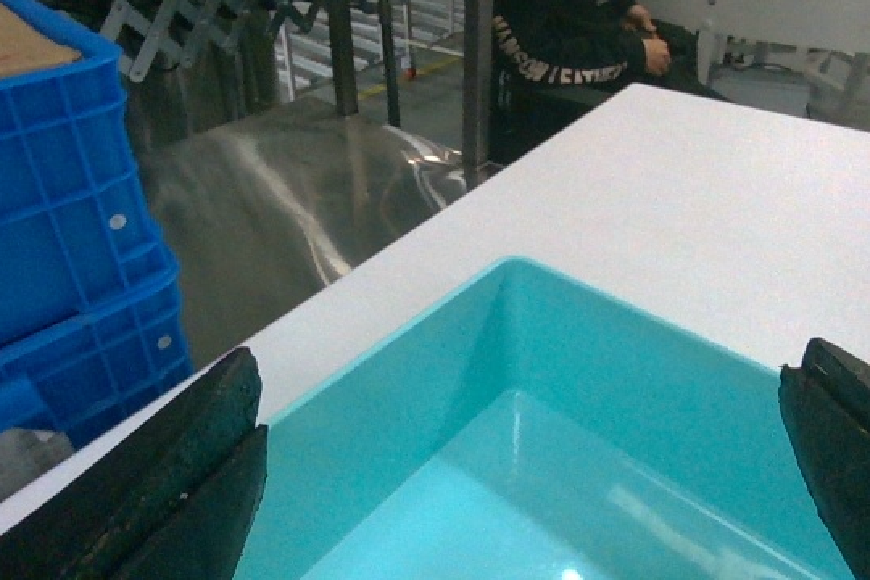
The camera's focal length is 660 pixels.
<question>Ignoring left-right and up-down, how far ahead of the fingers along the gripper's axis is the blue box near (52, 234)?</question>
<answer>0.260 meters</answer>
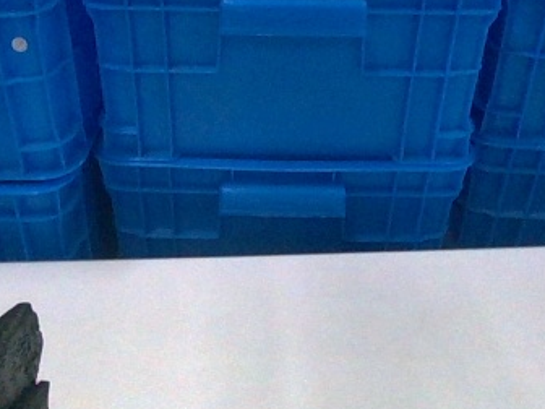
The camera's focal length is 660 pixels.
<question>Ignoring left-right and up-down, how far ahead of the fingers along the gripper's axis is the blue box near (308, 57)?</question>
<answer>0.384 meters</answer>
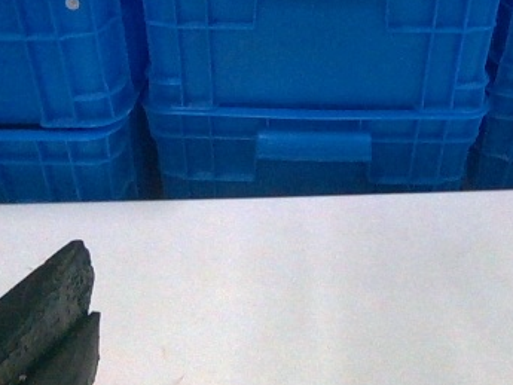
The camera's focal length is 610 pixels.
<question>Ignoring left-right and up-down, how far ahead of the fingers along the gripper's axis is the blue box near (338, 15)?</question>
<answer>0.384 meters</answer>
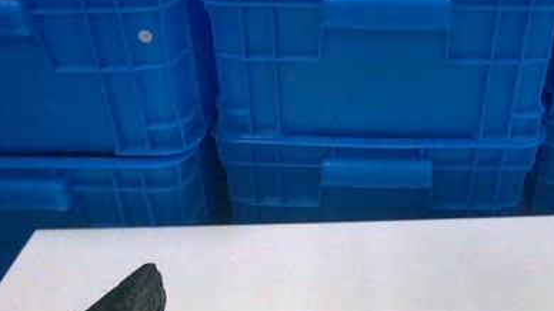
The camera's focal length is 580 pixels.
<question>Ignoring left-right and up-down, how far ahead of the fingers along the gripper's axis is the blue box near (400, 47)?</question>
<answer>0.385 meters</answer>
